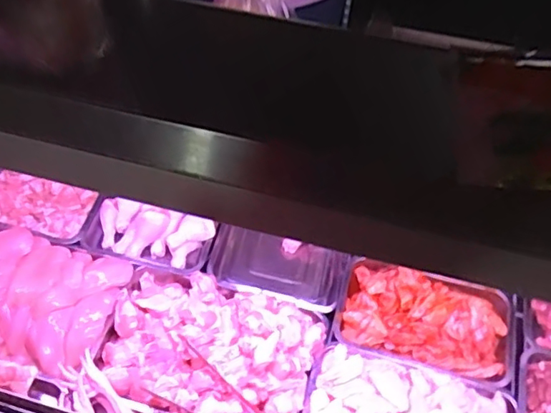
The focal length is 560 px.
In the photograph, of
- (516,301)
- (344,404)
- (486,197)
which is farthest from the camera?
(516,301)

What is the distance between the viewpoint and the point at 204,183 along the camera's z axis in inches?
19.25

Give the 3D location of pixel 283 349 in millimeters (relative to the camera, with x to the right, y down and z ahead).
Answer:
(12, 239, 921)

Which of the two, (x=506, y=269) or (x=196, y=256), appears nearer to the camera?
(x=506, y=269)

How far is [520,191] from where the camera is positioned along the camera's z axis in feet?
1.512

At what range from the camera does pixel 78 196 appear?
3.675ft

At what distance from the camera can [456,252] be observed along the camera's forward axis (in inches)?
18.80

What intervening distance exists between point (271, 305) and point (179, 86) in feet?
1.755

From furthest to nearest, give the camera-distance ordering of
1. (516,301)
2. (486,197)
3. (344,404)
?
(516,301) → (344,404) → (486,197)

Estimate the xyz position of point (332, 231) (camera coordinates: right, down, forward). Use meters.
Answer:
(0.045, 0.022, 0.474)

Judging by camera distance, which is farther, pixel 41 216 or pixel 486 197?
pixel 41 216

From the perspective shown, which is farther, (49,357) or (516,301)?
(516,301)

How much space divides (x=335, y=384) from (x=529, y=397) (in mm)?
328

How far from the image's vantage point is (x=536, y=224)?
1.537ft

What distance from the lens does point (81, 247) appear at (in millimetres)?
1058

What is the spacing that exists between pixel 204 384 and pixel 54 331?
277 mm

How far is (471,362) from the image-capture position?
0.985m

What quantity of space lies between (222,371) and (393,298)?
1.113ft

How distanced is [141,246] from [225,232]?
16.9 centimetres

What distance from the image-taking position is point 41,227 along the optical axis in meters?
1.078

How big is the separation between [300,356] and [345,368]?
7.5 cm

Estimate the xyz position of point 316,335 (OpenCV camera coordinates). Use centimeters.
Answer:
(7.0, 22.4, 96.5)

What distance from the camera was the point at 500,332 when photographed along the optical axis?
100.2cm
